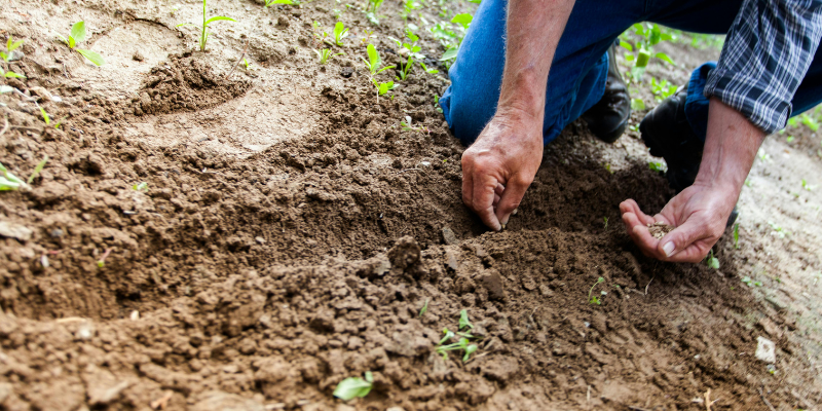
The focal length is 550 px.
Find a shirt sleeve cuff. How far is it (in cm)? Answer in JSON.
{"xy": [750, 101], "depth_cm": 74.8}
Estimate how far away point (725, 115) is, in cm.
77.8
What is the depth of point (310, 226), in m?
0.658
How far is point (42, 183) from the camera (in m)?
0.572
